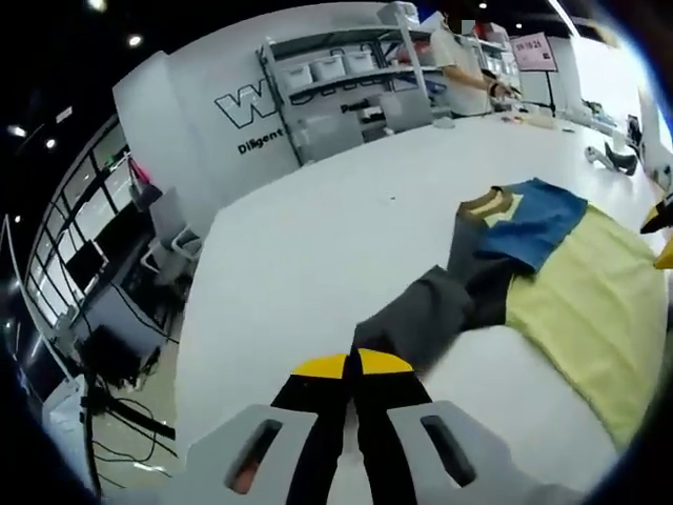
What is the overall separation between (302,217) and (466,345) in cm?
41.8

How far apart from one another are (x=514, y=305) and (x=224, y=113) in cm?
267.2

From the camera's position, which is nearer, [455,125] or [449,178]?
[449,178]

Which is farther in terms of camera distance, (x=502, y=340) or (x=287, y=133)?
(x=287, y=133)

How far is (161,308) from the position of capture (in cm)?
148.8

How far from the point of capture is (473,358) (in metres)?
0.159

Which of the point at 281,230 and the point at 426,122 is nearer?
the point at 281,230

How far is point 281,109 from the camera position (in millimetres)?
2028

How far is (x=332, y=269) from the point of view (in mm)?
320

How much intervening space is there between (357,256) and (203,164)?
7.864 ft

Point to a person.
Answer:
(452,63)

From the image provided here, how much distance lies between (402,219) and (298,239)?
0.642 feet

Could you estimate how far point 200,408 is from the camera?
0.183 m

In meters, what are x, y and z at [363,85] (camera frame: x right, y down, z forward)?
(0.264, -2.079, 2.224)

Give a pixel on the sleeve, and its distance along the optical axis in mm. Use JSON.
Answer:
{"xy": [421, 316], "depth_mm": 189}

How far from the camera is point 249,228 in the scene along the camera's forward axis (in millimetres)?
553

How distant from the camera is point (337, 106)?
2.259 m

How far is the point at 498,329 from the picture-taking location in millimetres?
168

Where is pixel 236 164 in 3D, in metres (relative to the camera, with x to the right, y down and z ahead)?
(-1.165, -0.959, 2.123)
